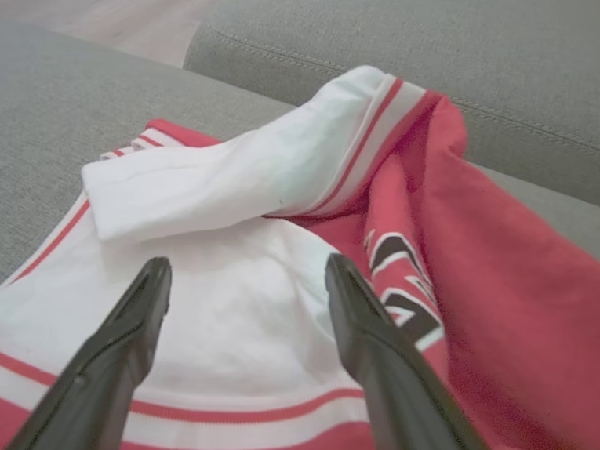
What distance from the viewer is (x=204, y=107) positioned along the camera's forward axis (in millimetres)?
230

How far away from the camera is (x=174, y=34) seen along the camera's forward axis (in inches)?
41.48

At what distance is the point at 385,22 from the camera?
38.5 centimetres

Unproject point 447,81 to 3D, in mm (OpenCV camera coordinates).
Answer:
(126, -125, 359)

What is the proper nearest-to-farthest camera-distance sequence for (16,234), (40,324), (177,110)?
1. (40,324)
2. (16,234)
3. (177,110)

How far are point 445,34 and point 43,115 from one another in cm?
34.5

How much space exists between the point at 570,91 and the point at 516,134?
0.178 ft

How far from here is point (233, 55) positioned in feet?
1.320

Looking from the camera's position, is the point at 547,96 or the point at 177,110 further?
the point at 547,96

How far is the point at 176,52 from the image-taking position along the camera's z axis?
0.987 meters

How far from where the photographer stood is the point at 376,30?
0.381 m

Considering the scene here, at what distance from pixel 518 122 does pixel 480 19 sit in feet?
0.353

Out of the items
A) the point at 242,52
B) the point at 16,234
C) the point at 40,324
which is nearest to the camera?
the point at 40,324

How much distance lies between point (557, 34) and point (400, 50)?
13.7 centimetres

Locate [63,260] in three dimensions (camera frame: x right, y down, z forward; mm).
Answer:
(-97, 15, 147)

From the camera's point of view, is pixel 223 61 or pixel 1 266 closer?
pixel 1 266

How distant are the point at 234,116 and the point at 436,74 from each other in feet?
0.714

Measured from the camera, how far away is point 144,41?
1022 mm

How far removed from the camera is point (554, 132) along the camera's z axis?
354mm

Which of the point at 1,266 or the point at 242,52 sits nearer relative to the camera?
the point at 1,266

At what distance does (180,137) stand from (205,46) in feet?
0.852

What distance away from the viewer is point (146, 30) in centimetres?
105.8

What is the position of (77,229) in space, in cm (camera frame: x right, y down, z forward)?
(-9.7, 0.2, 15.8)
